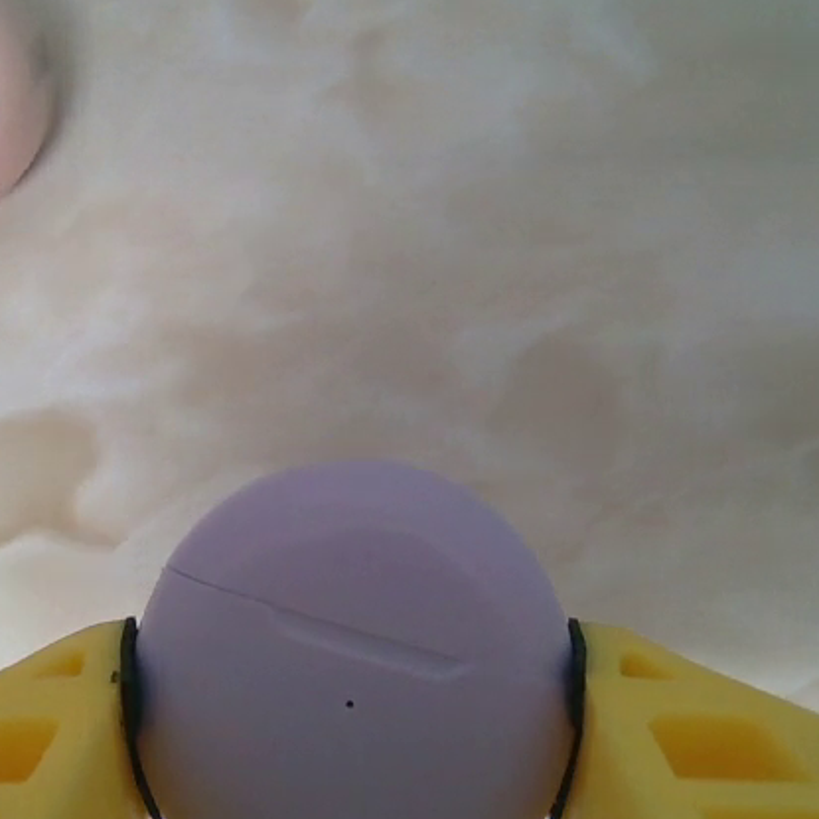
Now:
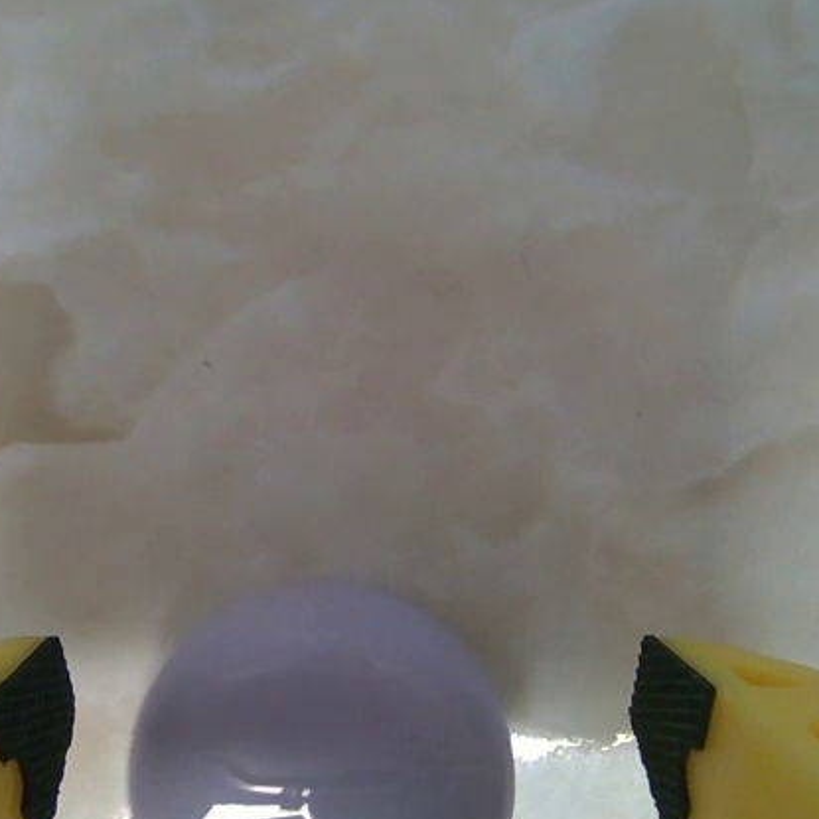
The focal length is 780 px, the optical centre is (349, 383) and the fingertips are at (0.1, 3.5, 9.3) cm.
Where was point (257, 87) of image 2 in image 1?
[274, 326]
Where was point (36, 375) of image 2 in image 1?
[65, 486]
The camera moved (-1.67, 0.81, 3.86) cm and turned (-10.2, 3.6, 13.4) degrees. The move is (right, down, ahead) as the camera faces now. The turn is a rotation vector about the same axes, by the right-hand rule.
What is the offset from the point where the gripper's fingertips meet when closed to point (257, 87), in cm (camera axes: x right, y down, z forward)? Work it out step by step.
Match in image 1: (274, 326)
Lens distortion: small
With the camera's turn undone = (274, 326) rotated by (10.2, -3.6, -13.4) degrees = (194, 209)
Shift in y = 209 − 87 = 122 px
Pixels from centre = 209 − 383 = -174 px
Depth = (focal length × move down − pixels from centre × move ahead) / shift = (780 × 0.81 − (-174) × 3.86) / 122 = (631.8 − (-671.64)) / 122 = 1303.44 / 122 = 10.7 cm
Right of the camera = (x − centre x) × depth / focal length = (257 − 349) × 10.7 / 780 = -1.3 cm
Down from the camera = (y − centre y) × depth / focal length = (87 − 383) × 10.7 / 780 = -4.1 cm
Offset = (right, down, depth) − fingertips = (-1.3, -4.1, 10.7) − (0.1, 3.5, 9.3) = (-1.4, -7.6, 1.4) cm
Between the fingers? no
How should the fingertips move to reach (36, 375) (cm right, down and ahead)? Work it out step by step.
Match in image 1: (65, 486)
Lens distortion: small
With the camera's turn undone = (65, 486) rotated by (10.2, -3.6, -13.4) degrees = (29, 418)
Shift in y = 418 − 375 = 43 px
Pixels from centre = 418 − 383 = 35 px
Depth = (focal length × move down − pixels from centre × move ahead) / shift = (780 × 0.81 − 35 × 3.86) / 43 = (631.8 − 135.1) / 43 = 496.7 / 43 = 11.6 cm
Right of the camera = (x − centre x) × depth / focal length = (36 − 349) × 11.6 / 780 = -4.7 cm
Down from the camera = (y − centre y) × depth / focal length = (375 − 383) × 11.6 / 780 = -0.1 cm
Offset = (right, down, depth) − fingertips = (-4.7, -0.1, 11.6) − (0.1, 3.5, 9.3) = (-4.8, -3.6, 2.3) cm
Between the fingers? no
